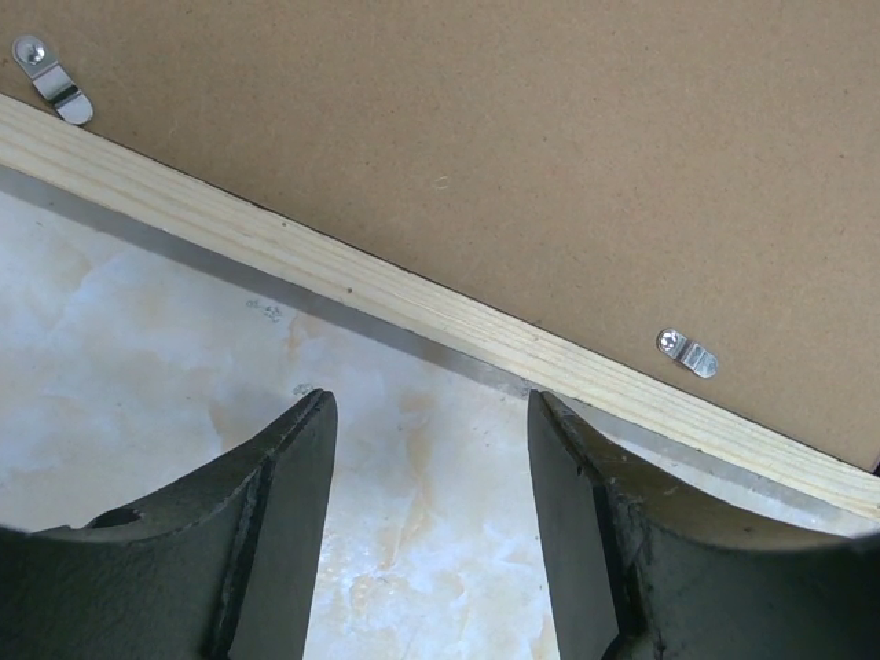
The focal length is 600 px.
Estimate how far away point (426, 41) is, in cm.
16.0
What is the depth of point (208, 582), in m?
0.065
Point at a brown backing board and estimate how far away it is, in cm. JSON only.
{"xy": [706, 171], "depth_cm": 18.4}
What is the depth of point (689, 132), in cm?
18.1
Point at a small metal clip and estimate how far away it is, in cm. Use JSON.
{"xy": [33, 55], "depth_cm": 14.0}
